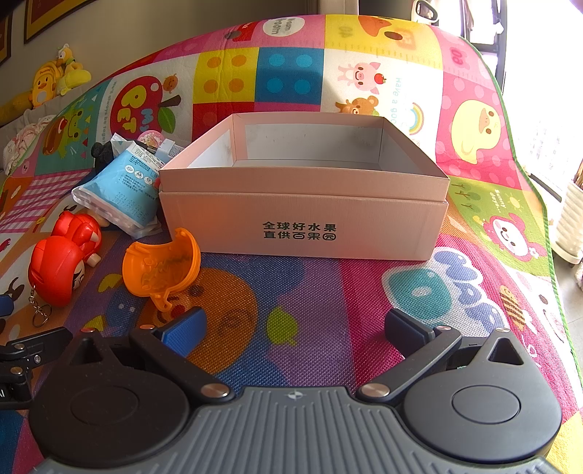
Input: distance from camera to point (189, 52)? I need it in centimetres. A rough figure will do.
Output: Close to 34 cm.
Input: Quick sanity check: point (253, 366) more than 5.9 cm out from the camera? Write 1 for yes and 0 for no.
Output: 1
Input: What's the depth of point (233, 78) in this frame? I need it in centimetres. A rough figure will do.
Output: About 35 cm from the camera.
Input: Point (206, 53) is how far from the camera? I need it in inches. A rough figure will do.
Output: The depth is 13 in.
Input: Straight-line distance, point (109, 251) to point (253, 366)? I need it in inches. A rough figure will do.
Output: Around 7 in, point to point.
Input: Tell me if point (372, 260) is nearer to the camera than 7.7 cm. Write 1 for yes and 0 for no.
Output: 0
